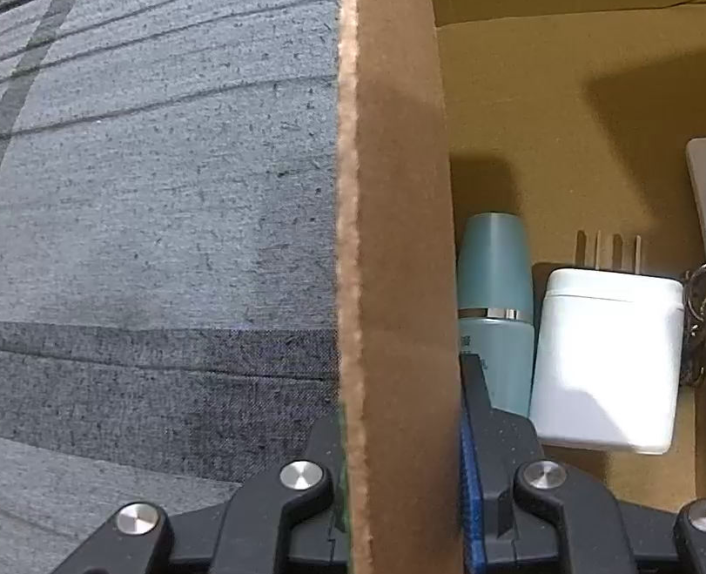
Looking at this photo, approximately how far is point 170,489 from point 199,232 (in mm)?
99

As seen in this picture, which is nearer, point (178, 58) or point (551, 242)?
point (551, 242)

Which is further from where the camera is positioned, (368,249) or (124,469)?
(124,469)

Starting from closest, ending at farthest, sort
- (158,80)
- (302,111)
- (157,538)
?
(157,538)
(302,111)
(158,80)

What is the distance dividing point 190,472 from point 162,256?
85mm

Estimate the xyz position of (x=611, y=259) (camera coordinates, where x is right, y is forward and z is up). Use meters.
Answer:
(0.086, 0.164, 0.008)

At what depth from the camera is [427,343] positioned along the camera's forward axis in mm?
89

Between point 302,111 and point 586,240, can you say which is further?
point 302,111

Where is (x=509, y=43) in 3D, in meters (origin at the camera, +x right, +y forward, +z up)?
(0.063, 0.197, 0.099)

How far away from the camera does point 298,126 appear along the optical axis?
211 millimetres

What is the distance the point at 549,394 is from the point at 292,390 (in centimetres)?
8.4

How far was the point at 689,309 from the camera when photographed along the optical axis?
0.435ft

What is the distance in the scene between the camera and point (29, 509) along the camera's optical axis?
18.5cm

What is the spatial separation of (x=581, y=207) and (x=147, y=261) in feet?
0.550

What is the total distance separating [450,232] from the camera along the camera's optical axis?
0.108 m

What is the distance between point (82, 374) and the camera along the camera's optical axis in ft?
0.653

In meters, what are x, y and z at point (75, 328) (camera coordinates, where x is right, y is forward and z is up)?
(-0.118, 0.207, -0.020)

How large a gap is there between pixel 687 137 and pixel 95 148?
0.262 metres

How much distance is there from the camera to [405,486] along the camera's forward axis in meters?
0.073

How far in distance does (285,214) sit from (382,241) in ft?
0.412

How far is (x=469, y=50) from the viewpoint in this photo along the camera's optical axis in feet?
0.656

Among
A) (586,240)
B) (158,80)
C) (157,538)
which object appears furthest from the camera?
(158,80)

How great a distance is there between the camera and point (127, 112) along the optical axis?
238 mm
